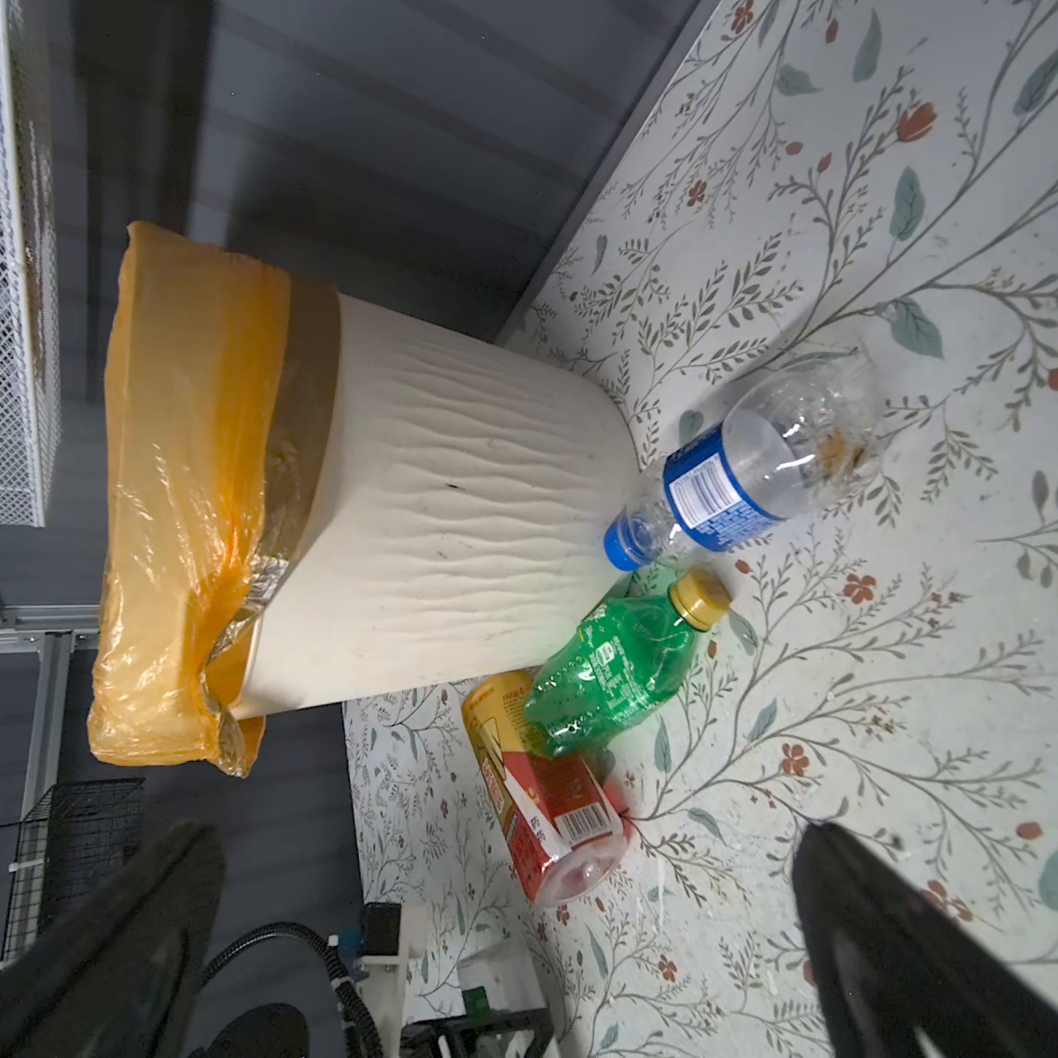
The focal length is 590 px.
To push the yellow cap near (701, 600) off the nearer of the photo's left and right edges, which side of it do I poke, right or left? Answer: left
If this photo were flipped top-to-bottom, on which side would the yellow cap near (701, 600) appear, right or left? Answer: right
